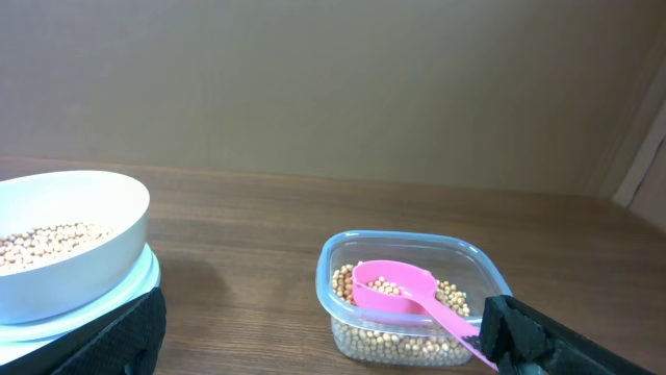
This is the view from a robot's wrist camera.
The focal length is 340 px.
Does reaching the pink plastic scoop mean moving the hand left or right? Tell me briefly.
The answer is right.
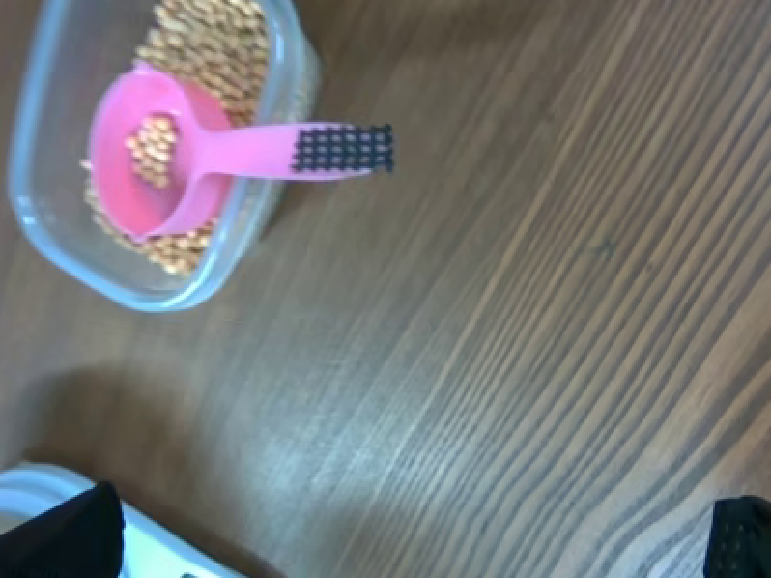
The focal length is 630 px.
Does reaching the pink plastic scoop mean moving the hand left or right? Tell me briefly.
The answer is left.
